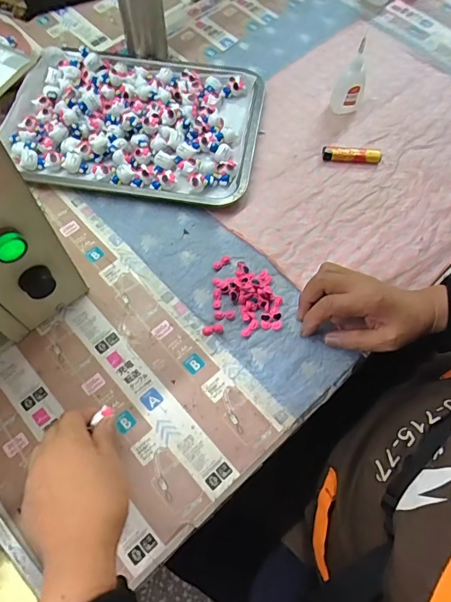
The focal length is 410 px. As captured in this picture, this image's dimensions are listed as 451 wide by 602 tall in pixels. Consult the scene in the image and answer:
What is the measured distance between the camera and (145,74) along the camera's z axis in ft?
2.024

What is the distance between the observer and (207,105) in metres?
0.590

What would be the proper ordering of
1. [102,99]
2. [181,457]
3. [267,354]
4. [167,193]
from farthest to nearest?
1. [102,99]
2. [167,193]
3. [267,354]
4. [181,457]

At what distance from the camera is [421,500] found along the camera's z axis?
0.946ft

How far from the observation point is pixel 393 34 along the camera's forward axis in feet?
2.154

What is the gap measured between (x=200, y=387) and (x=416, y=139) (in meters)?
0.463

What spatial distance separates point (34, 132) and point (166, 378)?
39.6 cm

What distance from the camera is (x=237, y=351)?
0.466 meters

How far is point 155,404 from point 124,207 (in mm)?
265

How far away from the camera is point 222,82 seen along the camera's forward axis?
0.617m

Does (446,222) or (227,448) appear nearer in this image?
(227,448)

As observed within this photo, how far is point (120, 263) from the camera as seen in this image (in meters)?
0.514

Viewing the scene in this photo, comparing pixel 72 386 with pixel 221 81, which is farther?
pixel 221 81

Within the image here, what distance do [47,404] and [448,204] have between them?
0.553 m

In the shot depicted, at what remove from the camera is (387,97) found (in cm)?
62.3

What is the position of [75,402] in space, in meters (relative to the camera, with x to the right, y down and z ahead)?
(-0.161, 0.110, 0.440)

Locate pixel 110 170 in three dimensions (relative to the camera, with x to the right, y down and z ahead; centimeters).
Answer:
(-15.6, -17.6, 56.2)

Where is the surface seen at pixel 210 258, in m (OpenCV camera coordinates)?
(-0.019, -0.053, 0.520)

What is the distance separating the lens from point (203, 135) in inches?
22.49

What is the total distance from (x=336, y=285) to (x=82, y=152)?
0.382 meters

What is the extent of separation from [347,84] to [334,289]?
0.322 meters

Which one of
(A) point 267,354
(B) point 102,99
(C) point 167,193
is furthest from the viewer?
(B) point 102,99

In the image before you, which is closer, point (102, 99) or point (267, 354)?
point (267, 354)
